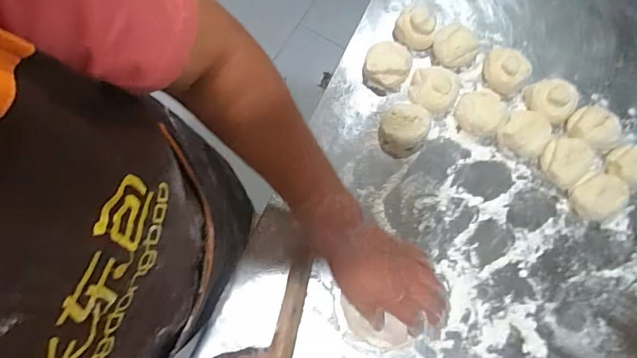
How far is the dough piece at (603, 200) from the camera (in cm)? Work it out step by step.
Opposite edges: (576, 212), (624, 182)
True size ≈ 6.6 cm
Size in the image = √((624 - 576)² + (212 - 182)²) = 57 px
Focal length ≈ 420 px
Distance = focal length × true size / size in the image = 420 × 6.6 / 57 = 48.6 cm
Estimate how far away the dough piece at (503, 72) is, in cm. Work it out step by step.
Opposite edges: (481, 72), (531, 72)
True size ≈ 6.2 cm
Size in the image = 531 - 481 = 50 px
Distance = focal length × true size / size in the image = 420 × 6.2 / 50 = 52.1 cm
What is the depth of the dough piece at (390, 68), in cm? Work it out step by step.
Opposite edges: (385, 41), (385, 95)
True size ≈ 7.0 cm
Size in the image = 95 - 41 = 54 px
Distance = focal length × true size / size in the image = 420 × 7.0 / 54 = 54.4 cm
